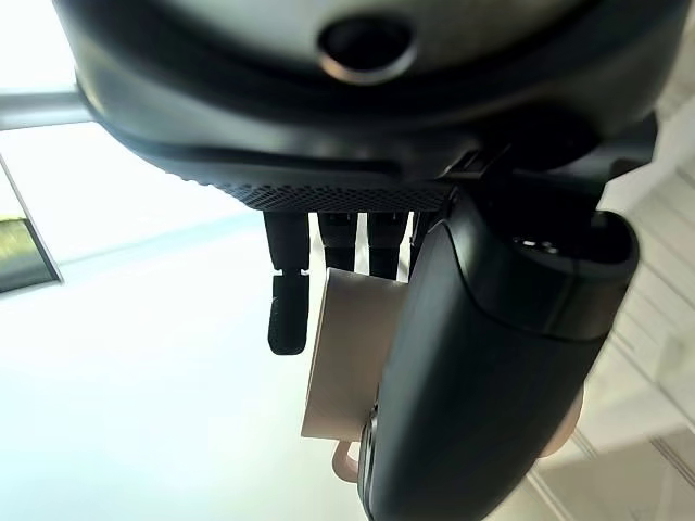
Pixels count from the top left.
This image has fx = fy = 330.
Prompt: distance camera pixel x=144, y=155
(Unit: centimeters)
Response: 6.5 centimeters

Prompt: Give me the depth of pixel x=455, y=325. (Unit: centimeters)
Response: 6.8 centimeters

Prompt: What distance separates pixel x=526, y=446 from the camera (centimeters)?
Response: 7.1 centimeters

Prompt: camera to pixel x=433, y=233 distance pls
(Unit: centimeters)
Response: 7.0 centimeters

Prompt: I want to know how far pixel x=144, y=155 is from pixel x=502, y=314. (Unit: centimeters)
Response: 7.6 centimeters

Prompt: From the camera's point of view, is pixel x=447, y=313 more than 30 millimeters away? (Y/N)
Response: Y

